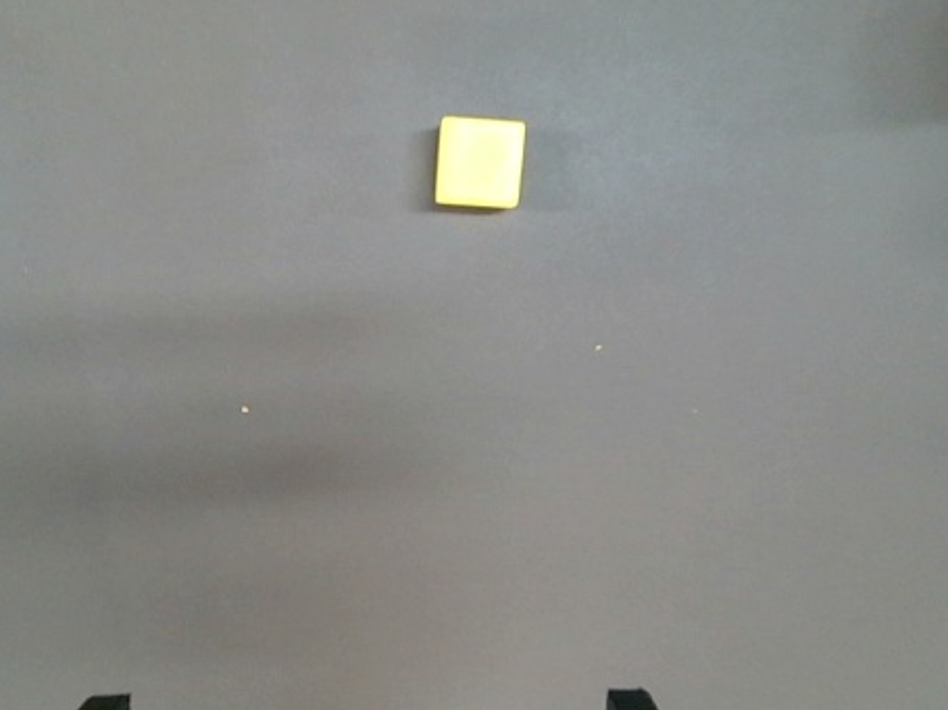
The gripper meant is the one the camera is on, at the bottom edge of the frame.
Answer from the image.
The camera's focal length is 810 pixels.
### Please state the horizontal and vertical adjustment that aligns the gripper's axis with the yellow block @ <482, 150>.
Right 4.8 centimetres, up 17.8 centimetres

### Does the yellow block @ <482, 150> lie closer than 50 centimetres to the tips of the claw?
Yes

